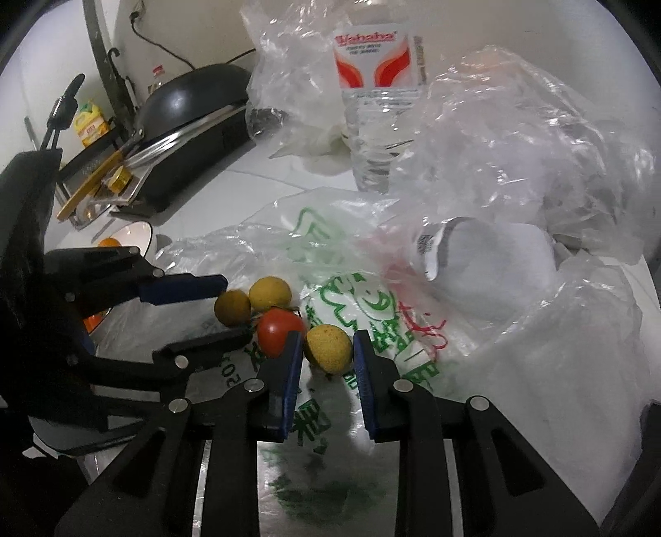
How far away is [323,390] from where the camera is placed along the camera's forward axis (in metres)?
0.128

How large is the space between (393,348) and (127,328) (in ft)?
0.737

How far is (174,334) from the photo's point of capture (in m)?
0.165

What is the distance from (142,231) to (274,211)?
0.196 meters

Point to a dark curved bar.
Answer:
[101, 65]

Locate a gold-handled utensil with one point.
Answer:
(89, 184)

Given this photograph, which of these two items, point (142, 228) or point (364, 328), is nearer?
point (364, 328)

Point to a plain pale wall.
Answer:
(199, 36)

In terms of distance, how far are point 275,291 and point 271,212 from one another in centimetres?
5.9

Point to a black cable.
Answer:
(165, 46)

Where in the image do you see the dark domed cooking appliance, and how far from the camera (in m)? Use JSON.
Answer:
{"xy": [194, 98], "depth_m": 0.329}

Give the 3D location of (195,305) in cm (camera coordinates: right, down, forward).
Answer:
(-10.4, 2.8, 18.0)

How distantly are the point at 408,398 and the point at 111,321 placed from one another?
0.236 m

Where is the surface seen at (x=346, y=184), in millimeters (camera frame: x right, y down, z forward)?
(21, -92, 263)

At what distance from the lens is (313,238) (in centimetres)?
16.9

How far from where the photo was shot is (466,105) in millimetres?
91

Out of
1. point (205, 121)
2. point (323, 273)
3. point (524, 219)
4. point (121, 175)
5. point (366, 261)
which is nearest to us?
point (524, 219)

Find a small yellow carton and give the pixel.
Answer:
(89, 122)

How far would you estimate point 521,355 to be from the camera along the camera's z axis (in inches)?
3.63

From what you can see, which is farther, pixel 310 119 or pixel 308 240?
pixel 310 119

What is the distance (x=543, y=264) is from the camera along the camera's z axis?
87 mm

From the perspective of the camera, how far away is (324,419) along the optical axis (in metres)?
0.117

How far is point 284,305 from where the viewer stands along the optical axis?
0.522 ft
